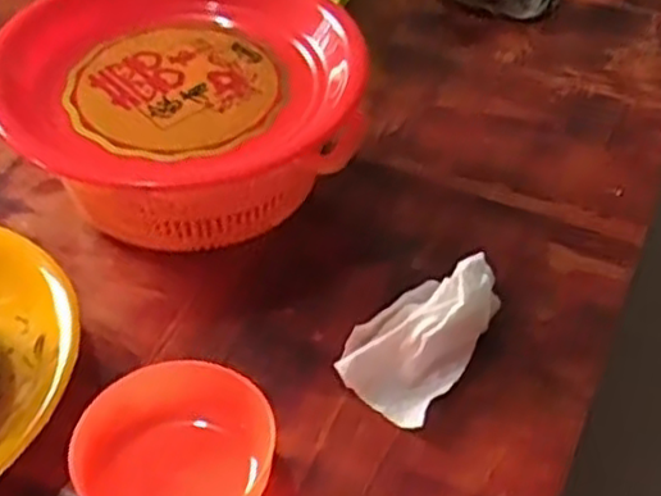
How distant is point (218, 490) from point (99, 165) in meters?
0.221

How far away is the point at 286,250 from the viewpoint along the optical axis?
2.047 ft

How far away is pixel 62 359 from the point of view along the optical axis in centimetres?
50.9

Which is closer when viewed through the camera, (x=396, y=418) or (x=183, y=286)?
(x=396, y=418)

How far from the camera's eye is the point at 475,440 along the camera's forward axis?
19.74 inches

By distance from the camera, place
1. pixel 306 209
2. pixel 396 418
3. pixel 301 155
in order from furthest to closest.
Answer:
pixel 306 209
pixel 301 155
pixel 396 418

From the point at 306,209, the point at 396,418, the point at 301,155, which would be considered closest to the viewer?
the point at 396,418

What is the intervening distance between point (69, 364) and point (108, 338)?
0.058m

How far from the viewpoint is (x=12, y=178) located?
66.7 cm

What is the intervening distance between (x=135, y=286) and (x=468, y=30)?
422 mm

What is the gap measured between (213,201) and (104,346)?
0.116m

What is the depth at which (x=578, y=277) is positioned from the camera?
60.3cm

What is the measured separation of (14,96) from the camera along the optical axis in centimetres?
57.5

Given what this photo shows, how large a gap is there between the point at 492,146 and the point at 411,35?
144mm

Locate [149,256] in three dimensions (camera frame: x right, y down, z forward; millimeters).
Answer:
(-124, 6, 605)

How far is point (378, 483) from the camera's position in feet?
1.597

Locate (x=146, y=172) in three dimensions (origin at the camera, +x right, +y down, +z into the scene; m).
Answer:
(-0.119, -0.049, 0.573)

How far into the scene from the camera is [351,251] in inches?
24.97

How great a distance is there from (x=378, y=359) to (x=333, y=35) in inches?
10.02

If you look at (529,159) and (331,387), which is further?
(529,159)

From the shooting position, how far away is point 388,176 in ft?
2.197

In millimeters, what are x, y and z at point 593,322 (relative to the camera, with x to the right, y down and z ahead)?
(179, 50, 578)

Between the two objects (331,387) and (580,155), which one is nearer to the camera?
(331,387)
